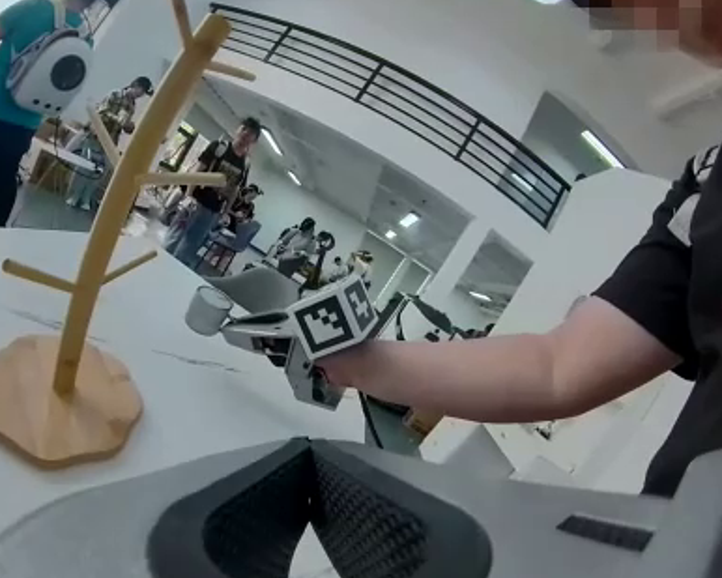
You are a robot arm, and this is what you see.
Q1. Would you say the point at (401,130) lies more than 2 m from where the camera is? Write 1 for yes and 0 for no.
A1. 1

Q2. need distance the point at (73,388) to the point at (517,217)
(Unit: m) No need to be exact. Number only.
A2. 4.2

Q3. The point at (214,152) or the point at (144,154), farther from camera?
A3. point at (214,152)

Q4. The point at (517,217): how much farther than the point at (201,55)? (Unit: m) No need to be exact. Number only.
A4. 3.4

